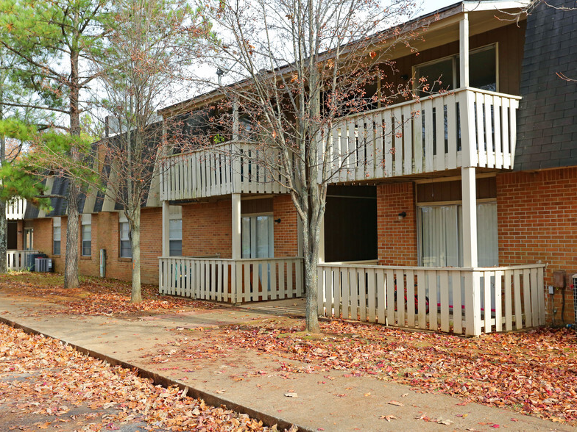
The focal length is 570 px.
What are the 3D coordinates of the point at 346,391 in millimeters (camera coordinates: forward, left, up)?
(6163, -619, -1882)

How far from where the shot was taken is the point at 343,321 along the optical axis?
432 inches

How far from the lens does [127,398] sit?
645 cm

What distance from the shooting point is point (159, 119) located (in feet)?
51.9

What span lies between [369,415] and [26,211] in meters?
28.9

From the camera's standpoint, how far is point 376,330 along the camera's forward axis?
393 inches

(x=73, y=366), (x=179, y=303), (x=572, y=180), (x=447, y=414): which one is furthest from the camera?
(x=179, y=303)

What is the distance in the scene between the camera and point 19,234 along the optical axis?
107 ft

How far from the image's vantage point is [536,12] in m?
10.6

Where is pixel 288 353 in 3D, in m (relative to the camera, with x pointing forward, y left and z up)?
(8.20, -0.01, -1.97)

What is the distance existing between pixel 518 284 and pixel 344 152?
417cm

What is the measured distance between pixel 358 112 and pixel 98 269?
1695cm

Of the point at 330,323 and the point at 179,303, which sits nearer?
the point at 330,323

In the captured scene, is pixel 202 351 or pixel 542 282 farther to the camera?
pixel 542 282

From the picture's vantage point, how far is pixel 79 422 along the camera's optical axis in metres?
5.65

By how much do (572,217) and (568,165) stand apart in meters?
1.00

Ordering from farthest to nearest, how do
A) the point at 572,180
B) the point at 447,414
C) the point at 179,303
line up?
the point at 179,303 → the point at 572,180 → the point at 447,414

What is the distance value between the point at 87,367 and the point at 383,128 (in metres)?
6.49

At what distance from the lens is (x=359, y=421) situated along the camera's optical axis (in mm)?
5159

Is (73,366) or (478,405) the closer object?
(478,405)

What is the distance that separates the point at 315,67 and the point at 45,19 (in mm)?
10643

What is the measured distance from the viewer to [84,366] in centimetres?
798

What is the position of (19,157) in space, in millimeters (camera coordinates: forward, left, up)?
(21789, 10223, 2224)
